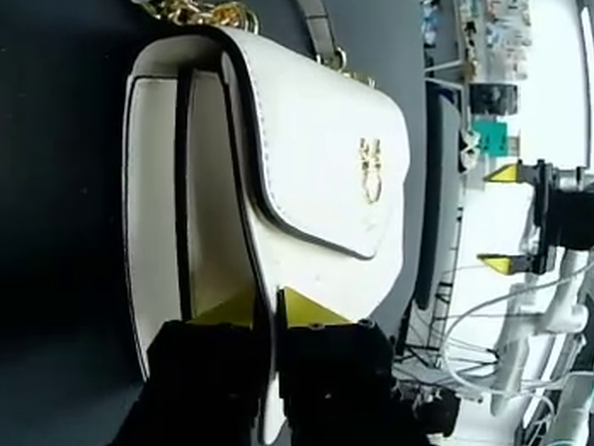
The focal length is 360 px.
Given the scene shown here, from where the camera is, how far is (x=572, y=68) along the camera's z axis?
365.7 cm

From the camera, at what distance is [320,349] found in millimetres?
85

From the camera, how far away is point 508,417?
13.414 ft

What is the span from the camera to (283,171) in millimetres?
103

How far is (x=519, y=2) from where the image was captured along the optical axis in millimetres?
3718

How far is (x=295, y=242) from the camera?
0.387 ft

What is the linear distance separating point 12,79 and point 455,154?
1675 millimetres

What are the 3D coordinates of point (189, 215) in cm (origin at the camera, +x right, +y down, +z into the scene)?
(-3.4, -0.2, 11.2)

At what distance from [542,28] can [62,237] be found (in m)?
5.741

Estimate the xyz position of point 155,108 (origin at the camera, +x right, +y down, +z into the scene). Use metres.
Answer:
(-0.048, -0.038, 0.110)

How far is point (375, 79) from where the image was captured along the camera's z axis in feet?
1.149

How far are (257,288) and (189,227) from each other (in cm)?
3.0

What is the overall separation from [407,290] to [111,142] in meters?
0.623

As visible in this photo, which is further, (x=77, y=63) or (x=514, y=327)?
(x=514, y=327)

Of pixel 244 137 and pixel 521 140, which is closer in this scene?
pixel 244 137

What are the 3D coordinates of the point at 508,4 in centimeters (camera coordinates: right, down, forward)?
(313.9, -294.0, 381.1)

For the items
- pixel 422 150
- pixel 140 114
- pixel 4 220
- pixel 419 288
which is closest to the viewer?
pixel 4 220

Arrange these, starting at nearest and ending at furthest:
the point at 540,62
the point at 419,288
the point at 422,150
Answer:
the point at 422,150 → the point at 419,288 → the point at 540,62

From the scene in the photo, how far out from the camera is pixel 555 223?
0.359m

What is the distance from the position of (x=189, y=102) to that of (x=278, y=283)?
6.3cm

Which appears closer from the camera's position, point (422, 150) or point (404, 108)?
point (404, 108)

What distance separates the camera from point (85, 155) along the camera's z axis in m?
0.101

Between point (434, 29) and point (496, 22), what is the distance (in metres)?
1.044
